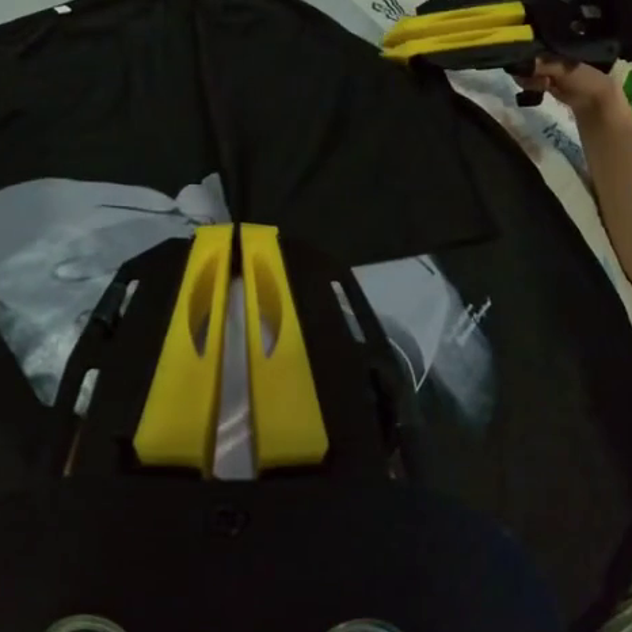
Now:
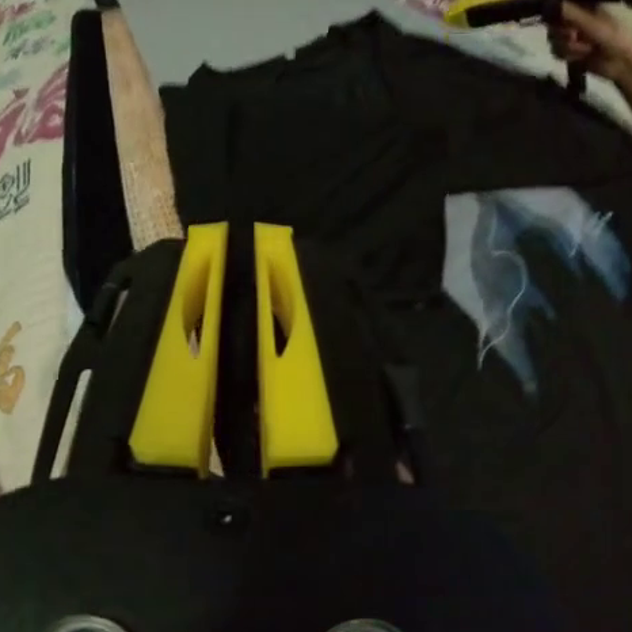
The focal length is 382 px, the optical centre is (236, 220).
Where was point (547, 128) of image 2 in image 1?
[424, 153]
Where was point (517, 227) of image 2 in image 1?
hidden
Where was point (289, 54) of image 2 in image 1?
[62, 8]
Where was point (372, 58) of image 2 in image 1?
[187, 16]
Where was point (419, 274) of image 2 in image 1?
hidden
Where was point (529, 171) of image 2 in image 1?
[382, 235]
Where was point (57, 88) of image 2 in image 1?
out of view
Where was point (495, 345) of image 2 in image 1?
hidden
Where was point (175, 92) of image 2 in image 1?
out of view
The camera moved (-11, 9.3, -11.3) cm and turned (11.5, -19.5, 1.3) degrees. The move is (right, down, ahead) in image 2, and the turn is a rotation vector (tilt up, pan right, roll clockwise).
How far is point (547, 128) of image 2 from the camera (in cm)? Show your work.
In image 1: (424, 153)
Lens distortion: too large to triangulate
Depth: about 32.5 cm
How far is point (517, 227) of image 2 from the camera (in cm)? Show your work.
In image 1: hidden, so can't triangulate
Depth: about 25.8 cm
